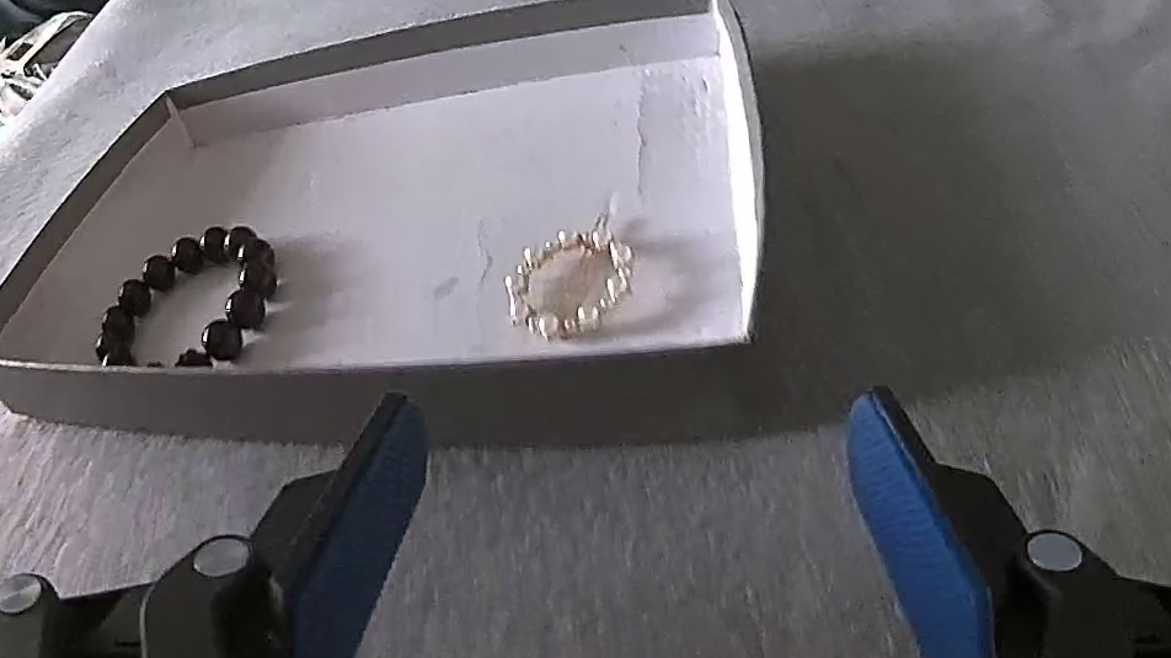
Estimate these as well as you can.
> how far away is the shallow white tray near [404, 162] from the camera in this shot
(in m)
About 0.300 meters.
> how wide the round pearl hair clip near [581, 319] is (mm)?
Approximately 38 millimeters.
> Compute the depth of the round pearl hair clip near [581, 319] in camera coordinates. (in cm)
Somewhere near 20.9 centimeters.
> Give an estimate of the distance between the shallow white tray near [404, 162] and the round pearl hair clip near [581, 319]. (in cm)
roughly 13.1 centimeters
